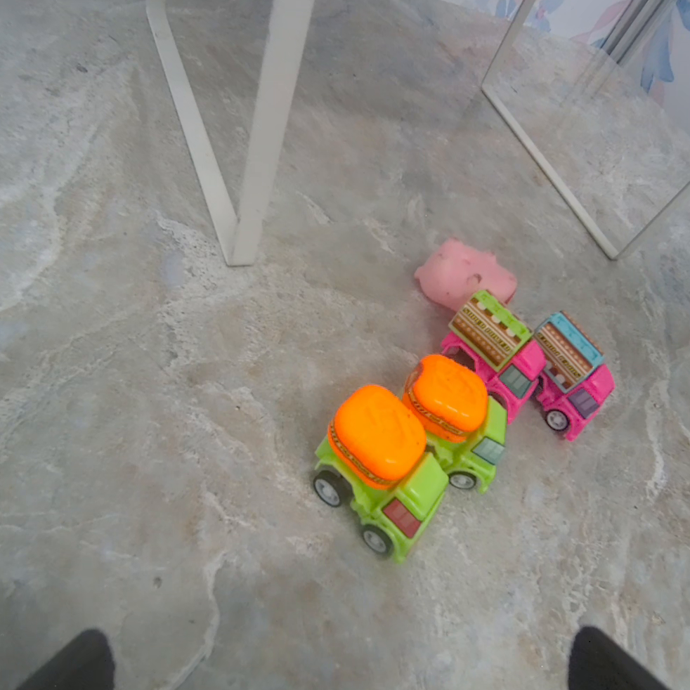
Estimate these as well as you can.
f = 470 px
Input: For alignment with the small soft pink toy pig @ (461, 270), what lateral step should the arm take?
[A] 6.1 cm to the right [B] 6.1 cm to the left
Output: [A] 6.1 cm to the right
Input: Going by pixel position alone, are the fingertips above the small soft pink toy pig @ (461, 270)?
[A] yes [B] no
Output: [B] no
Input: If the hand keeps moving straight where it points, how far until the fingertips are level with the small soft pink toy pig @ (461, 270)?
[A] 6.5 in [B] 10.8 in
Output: [A] 6.5 in
